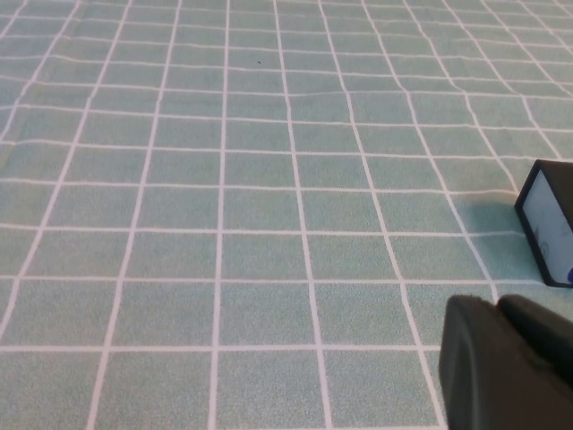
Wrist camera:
Input: Could you estimate how far the point near (548, 235) is from the camera? Reply in plain English.
Output: 30.1 cm, roughly.
Input: Answer this for the image: point (139, 157) closer to the camera than point (356, 24)?
Output: Yep.
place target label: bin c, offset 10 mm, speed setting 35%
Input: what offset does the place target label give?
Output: 10 mm
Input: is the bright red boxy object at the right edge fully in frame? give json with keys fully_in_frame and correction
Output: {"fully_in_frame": false, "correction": "the boxy object isn't bright red, it's black and grey-blue, and it's cut off by the right edge"}
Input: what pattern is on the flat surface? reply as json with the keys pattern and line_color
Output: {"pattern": "grid", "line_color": "whitish pink"}
Input: Let me know the depth of point (174, 281). Reply in plain English.
Output: I'd say 27.1 cm.
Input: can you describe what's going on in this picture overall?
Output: it's a view down onto a pale grey-green surface marked with a grid of light lines, mostly empty. a boxy thing with a black edge and a grey-blue side is partly cut off at the right edge. a dark, blurry shape, probably part of the gripper, fills the bottom right corner.
Input: Depth of point (457, 136) from the viewer? Reply in plain English.
Output: Point (457, 136) sits about 39.5 cm away.
